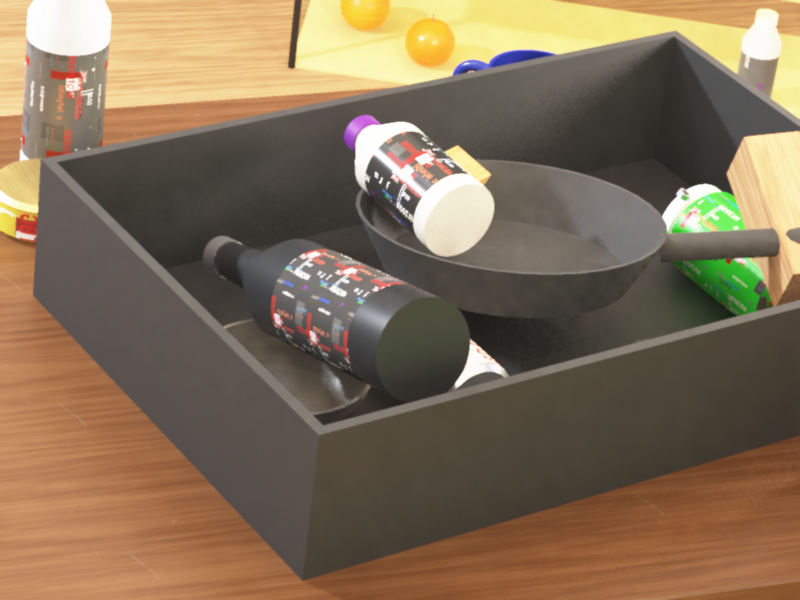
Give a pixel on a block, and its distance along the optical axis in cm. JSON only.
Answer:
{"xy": [771, 204], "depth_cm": 242.3}

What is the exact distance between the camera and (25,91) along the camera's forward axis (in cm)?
257.2

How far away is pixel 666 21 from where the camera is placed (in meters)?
4.547

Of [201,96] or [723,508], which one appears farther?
[201,96]

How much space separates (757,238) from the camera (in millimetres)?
2413

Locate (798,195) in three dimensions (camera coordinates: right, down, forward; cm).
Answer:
(30.4, -8.0, 243.2)

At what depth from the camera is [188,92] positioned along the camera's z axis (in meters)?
4.231

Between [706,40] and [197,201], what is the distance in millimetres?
2137

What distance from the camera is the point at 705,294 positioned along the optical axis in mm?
2548

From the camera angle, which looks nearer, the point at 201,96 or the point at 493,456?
the point at 493,456

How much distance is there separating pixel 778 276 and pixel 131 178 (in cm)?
49.8

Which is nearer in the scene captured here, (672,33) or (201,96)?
(672,33)

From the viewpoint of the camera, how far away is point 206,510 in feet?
7.301

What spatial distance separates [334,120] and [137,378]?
31.1cm

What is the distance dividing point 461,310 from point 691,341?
0.272 meters

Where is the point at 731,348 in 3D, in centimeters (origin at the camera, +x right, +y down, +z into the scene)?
(23.9, 3.5, 229.5)

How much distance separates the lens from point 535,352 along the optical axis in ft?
8.023

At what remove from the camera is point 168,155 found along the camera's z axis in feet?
7.992
